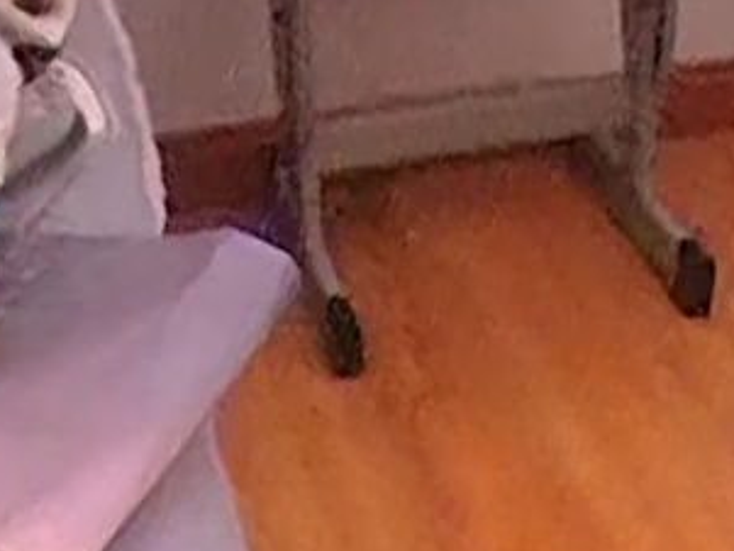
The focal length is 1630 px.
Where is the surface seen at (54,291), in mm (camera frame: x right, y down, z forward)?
(-121, 6, 644)

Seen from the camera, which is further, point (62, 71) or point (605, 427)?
point (605, 427)

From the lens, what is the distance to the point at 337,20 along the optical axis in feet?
4.485

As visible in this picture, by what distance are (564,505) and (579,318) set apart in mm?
250

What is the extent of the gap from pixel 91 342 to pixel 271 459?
1.973 ft

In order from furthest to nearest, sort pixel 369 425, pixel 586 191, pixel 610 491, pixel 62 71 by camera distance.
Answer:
pixel 586 191, pixel 369 425, pixel 610 491, pixel 62 71

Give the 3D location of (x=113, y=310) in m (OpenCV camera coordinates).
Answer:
(-0.097, 0.014, 0.635)

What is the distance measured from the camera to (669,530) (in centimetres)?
112.2

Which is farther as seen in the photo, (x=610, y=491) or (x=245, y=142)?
(x=245, y=142)

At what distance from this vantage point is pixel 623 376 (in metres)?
1.237

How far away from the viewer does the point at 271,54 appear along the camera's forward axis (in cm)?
138.9

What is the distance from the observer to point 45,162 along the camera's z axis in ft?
2.388

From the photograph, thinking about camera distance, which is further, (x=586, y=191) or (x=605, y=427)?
(x=586, y=191)

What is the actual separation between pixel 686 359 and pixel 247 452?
37.6 centimetres

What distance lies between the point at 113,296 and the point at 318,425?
0.636 meters

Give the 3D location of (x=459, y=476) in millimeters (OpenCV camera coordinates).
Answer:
(67, 146, 1183)

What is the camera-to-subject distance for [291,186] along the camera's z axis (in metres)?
1.481

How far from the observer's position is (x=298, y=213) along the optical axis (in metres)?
1.492

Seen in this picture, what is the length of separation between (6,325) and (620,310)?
800mm

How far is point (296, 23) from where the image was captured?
4.449 feet

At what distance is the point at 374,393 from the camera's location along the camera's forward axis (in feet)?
4.244

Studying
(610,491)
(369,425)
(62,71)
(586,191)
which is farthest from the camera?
(586,191)

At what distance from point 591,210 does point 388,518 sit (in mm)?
378
